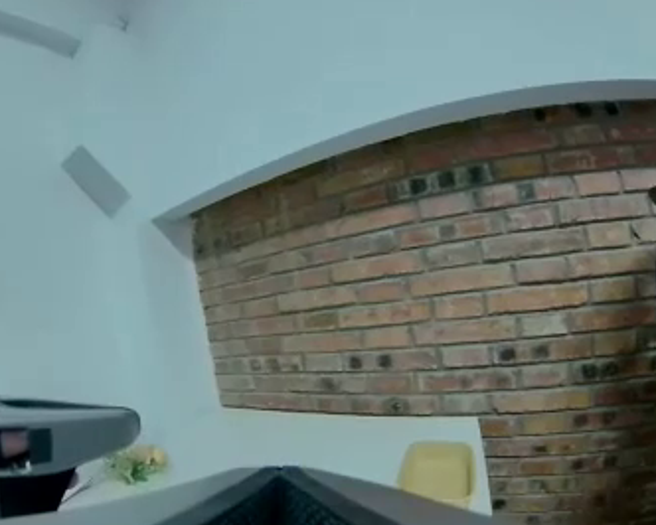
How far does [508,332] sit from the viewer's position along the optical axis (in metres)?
0.626

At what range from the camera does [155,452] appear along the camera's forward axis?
1.643ft

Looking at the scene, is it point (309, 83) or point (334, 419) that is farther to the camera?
point (334, 419)

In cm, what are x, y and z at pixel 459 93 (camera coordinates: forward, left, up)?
(55.8, -25.8, 33.6)

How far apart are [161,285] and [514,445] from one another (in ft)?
3.533

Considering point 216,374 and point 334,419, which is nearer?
point 334,419

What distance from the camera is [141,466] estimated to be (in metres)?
0.461

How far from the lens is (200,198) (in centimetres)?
81.2

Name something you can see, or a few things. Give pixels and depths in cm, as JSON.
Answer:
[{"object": "container", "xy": [439, 470], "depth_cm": 44.0}]

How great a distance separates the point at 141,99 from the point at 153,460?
110.1 centimetres

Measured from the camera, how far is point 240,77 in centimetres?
73.5

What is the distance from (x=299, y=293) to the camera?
82.2cm

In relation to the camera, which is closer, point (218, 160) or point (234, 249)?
point (218, 160)

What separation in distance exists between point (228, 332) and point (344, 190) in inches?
22.07

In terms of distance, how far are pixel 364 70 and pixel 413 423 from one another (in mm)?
809

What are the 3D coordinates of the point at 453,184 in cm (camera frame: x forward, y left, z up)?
(69.3, -29.1, 18.6)

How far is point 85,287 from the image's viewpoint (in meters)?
0.743

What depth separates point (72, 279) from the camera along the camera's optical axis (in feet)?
2.322
